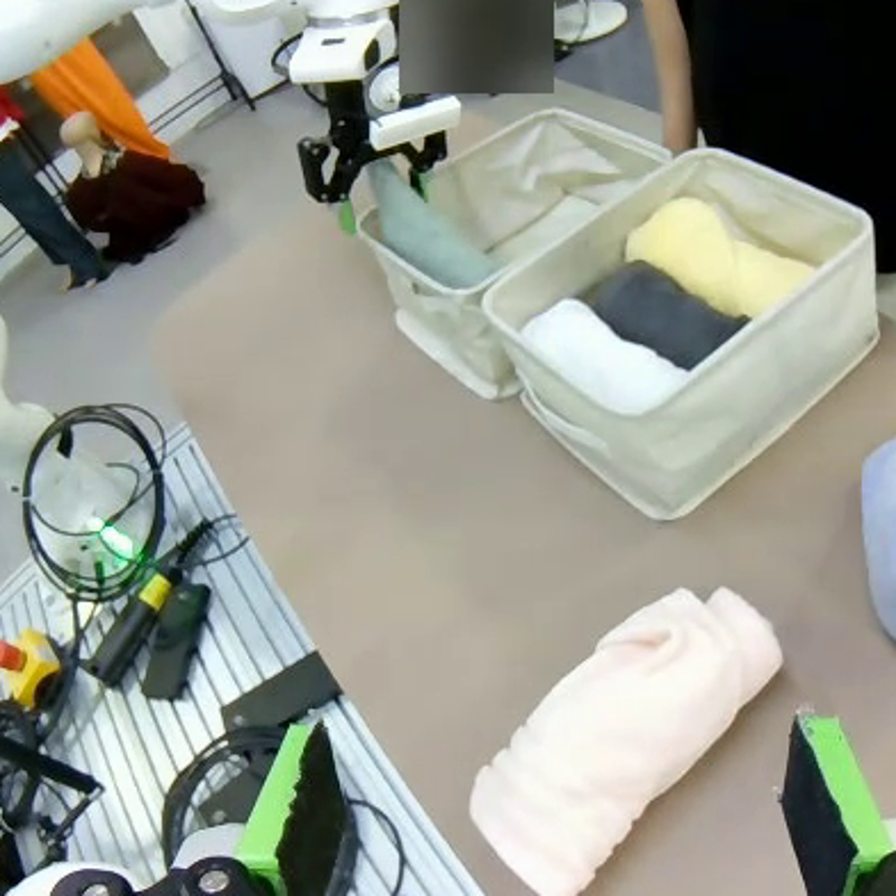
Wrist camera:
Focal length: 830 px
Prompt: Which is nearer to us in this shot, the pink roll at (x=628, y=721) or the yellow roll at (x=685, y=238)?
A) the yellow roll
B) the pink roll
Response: B) the pink roll

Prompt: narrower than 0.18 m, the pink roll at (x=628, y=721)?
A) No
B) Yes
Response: B) Yes

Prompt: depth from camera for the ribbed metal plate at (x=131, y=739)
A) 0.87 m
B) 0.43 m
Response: A) 0.87 m

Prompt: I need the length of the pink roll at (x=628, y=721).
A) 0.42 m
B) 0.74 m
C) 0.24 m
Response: C) 0.24 m

